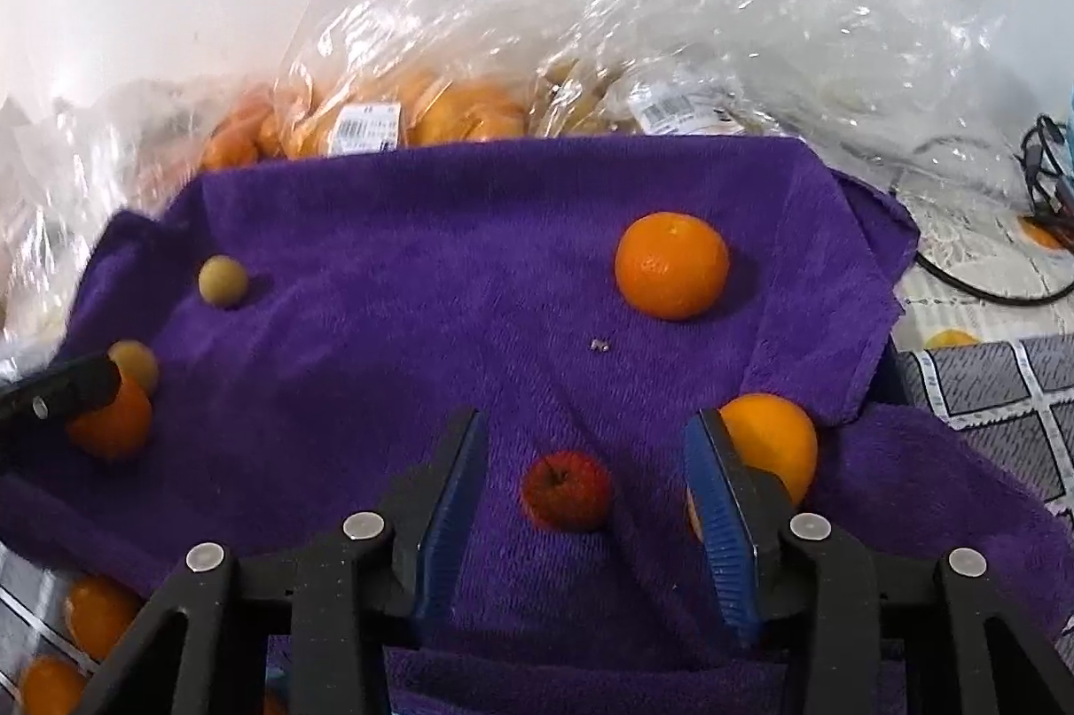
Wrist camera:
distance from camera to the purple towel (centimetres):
21.7
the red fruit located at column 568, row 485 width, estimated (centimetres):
2.2
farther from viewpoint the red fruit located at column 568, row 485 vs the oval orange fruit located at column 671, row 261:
oval orange fruit
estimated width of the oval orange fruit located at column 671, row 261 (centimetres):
3.8
